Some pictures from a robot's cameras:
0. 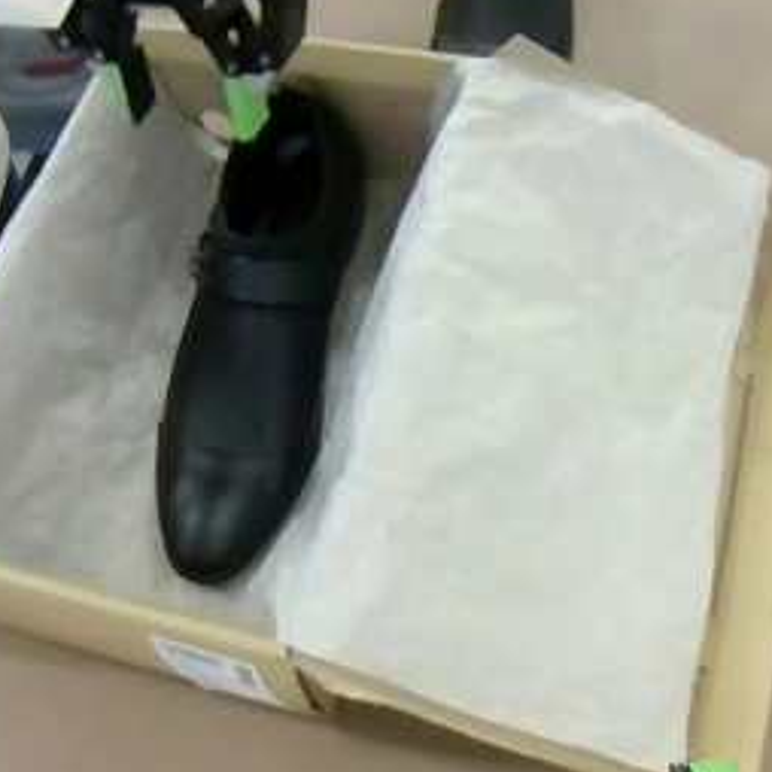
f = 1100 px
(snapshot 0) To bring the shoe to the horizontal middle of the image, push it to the right.
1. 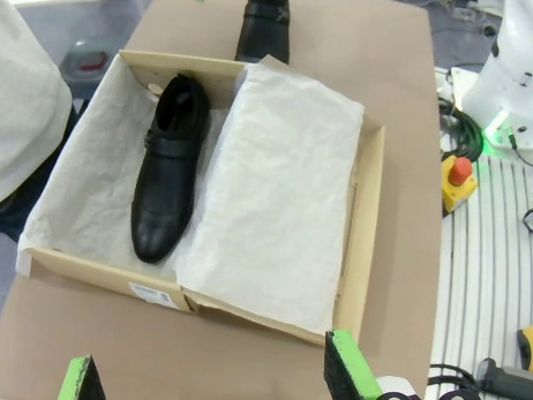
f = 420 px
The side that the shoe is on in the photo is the left.
